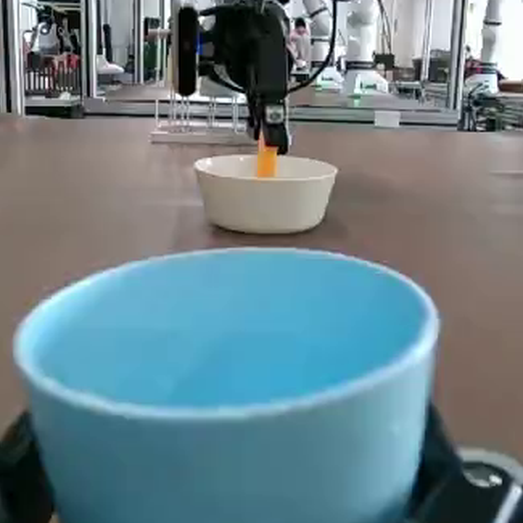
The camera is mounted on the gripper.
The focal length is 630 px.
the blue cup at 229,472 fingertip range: 3 in
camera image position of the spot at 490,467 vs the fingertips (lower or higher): lower
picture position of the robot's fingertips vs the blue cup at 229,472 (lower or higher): higher
